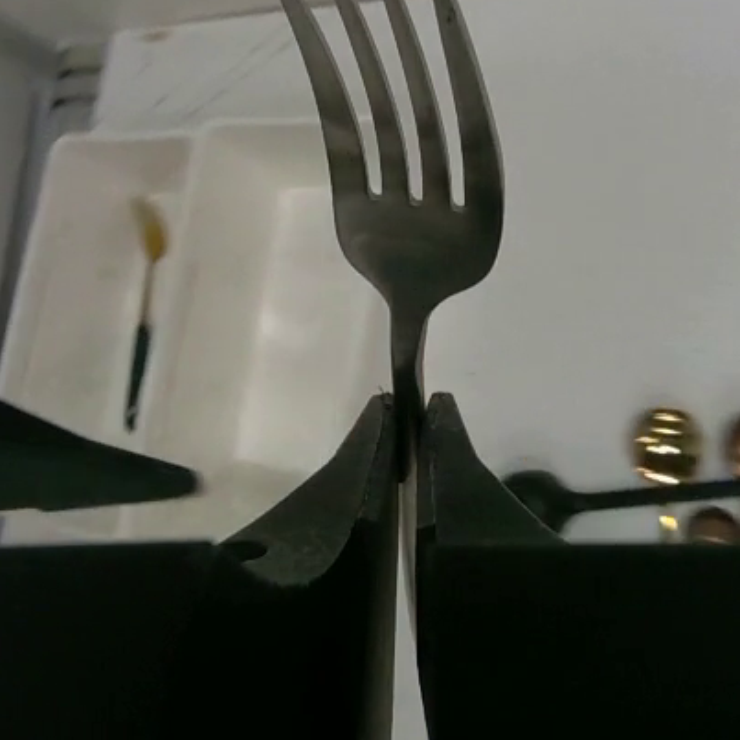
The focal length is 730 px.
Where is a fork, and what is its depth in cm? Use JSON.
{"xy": [425, 246], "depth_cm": 13.3}
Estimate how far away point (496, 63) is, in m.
0.501
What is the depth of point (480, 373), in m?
0.463
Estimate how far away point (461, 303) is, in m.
0.477
